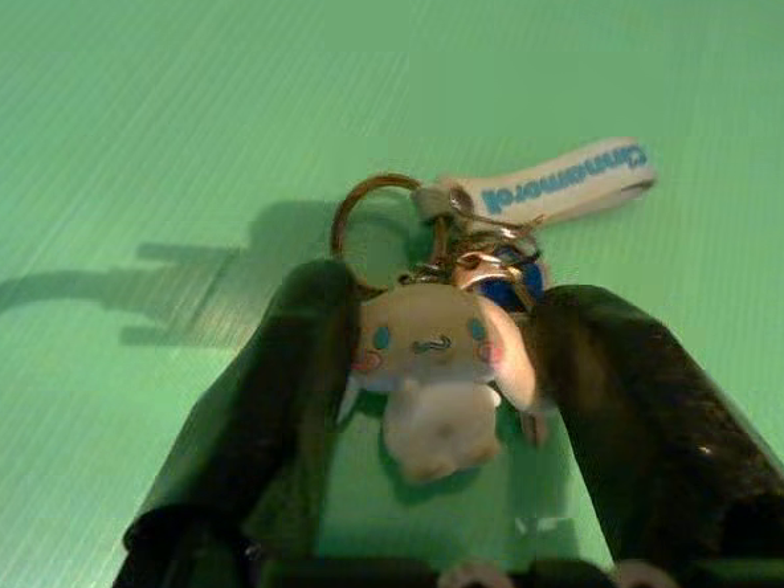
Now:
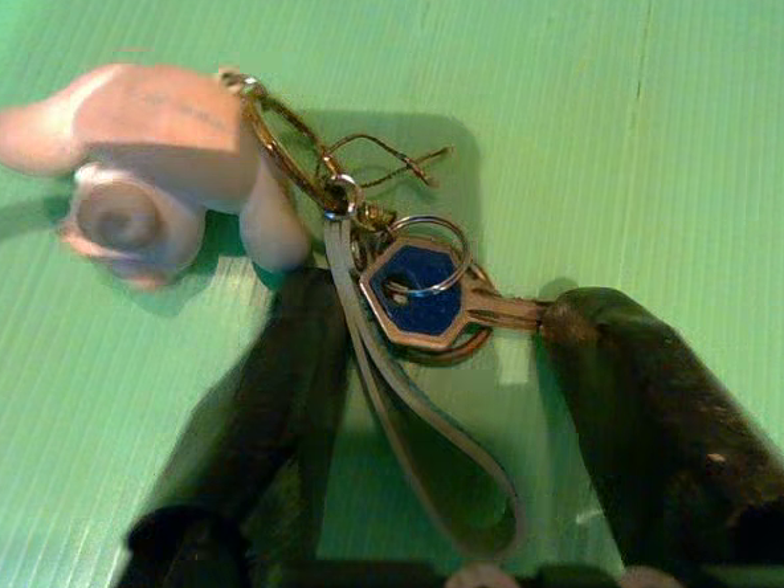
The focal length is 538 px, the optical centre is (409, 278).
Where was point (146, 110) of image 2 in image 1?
out of view
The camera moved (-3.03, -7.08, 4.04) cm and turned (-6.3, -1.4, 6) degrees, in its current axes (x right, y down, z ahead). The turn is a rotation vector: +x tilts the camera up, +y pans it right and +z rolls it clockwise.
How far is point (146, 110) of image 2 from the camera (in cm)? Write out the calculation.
In image 1: out of view, so can't triangulate
Depth by eye ≈ 8.0 cm
